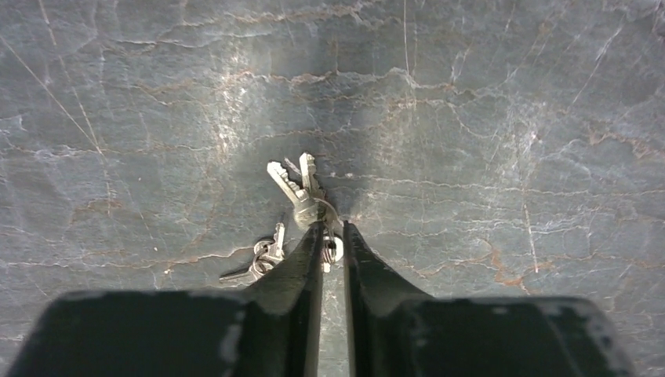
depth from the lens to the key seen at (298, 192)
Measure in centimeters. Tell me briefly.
Estimated at 14.9 centimeters.

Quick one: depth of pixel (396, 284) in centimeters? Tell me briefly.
Roughly 8.4 centimeters from the viewpoint.

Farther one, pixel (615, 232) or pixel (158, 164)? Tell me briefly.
Pixel (615, 232), it's more distant.

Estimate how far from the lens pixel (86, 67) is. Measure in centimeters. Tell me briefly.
Looks like 12.0 centimeters.

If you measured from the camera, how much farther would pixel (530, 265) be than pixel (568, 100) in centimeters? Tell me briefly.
Looks like 4.2 centimeters.

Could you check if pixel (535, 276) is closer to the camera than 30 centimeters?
Yes.

